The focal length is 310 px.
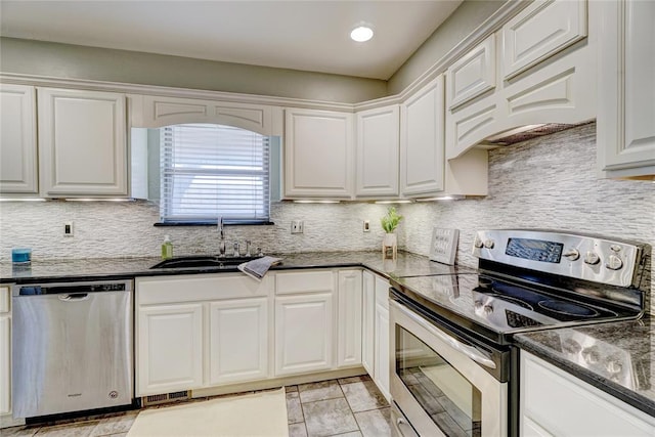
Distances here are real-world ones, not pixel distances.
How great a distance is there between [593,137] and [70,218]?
11.0 ft

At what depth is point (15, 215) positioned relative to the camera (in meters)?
2.33

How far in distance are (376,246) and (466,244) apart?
104 cm

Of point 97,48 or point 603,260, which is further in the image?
point 97,48

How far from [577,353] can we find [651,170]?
54 cm

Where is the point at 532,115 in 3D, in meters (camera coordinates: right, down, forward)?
(0.84, -0.42, 1.27)

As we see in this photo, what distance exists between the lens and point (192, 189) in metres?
2.67

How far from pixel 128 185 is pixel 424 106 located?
7.21 feet

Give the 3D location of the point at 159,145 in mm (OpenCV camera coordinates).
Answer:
(-1393, -601, 2576)

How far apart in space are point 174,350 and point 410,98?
7.97 feet

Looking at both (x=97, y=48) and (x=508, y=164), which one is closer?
(x=508, y=164)

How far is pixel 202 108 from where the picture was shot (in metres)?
2.41

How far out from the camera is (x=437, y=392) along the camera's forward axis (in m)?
1.34

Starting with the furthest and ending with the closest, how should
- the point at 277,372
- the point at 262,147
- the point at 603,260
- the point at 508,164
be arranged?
the point at 262,147
the point at 277,372
the point at 508,164
the point at 603,260

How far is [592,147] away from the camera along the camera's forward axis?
1.33 metres

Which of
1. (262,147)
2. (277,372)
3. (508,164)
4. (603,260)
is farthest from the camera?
(262,147)

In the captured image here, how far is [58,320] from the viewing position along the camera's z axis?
190cm

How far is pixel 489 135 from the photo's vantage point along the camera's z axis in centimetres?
154

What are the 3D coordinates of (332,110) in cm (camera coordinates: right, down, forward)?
(4, -92, 263)

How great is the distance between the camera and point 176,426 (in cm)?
191

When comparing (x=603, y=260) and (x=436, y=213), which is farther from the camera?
(x=436, y=213)

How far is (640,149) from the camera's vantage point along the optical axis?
0.86 m

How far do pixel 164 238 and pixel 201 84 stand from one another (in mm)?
1335
